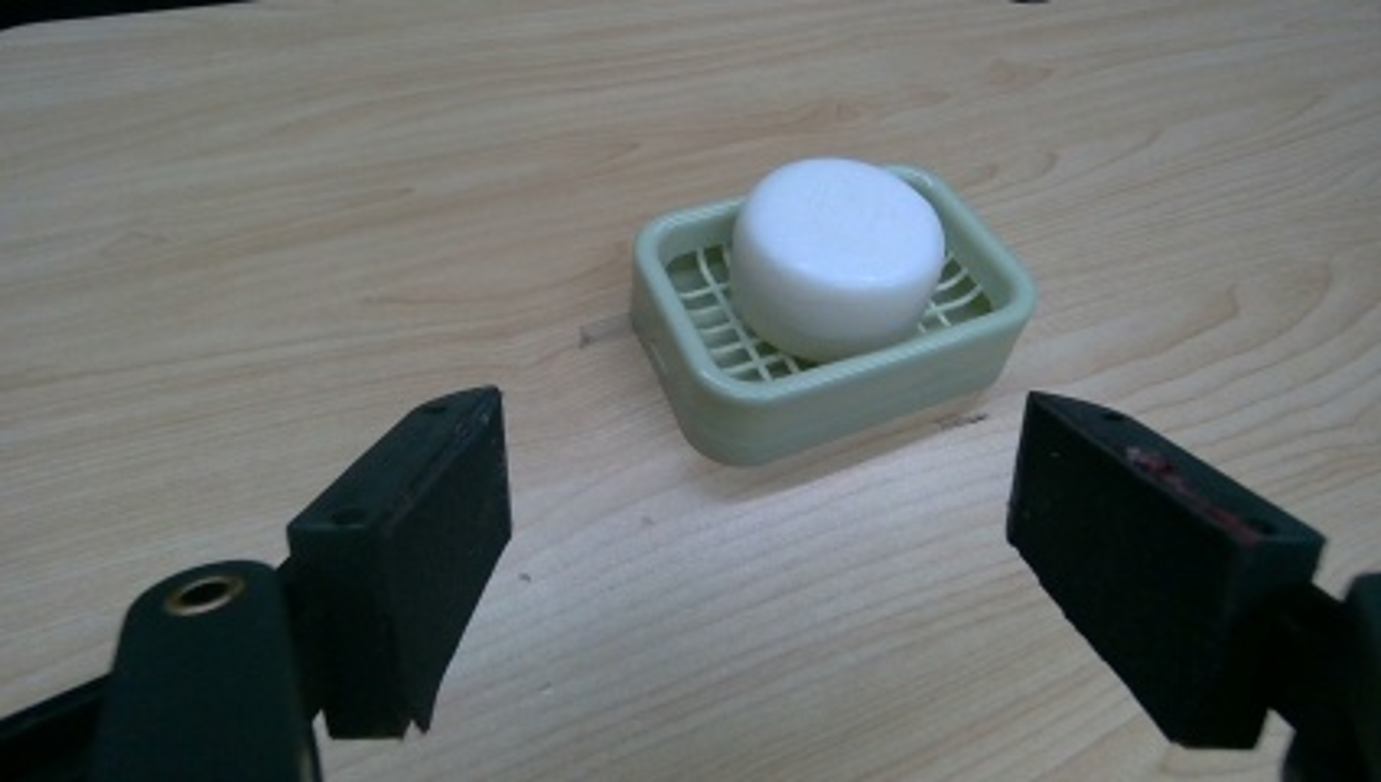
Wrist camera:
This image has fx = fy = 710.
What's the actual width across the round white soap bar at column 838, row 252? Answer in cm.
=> About 6.4 cm
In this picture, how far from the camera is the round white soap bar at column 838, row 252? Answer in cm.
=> About 20.7 cm
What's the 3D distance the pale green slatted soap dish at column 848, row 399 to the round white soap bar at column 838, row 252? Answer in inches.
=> About 1.7 in
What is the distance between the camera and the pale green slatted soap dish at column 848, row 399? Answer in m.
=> About 0.214 m
